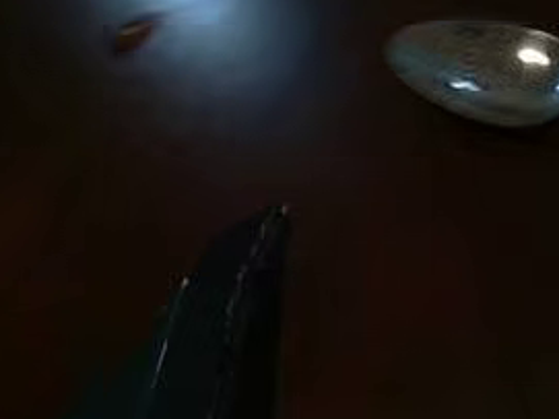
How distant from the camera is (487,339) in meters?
0.222

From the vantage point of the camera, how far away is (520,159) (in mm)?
248

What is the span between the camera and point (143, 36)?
35.7 centimetres

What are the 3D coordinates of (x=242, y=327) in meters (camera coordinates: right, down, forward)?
(-0.003, 0.011, 0.082)

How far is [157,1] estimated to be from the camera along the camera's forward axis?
0.365m

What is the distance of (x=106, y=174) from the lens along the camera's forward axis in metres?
0.321

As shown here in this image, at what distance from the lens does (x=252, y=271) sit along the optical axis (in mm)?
90

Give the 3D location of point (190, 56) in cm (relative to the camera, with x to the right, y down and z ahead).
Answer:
(-3.5, -6.1, 33.7)

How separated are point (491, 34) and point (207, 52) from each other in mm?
120

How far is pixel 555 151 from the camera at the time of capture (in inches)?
9.59

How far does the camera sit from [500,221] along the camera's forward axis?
0.239 m

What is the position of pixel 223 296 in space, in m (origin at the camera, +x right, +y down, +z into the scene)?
(-0.005, 0.008, 0.085)

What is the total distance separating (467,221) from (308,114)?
0.255 ft

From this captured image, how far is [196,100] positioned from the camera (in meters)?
0.323
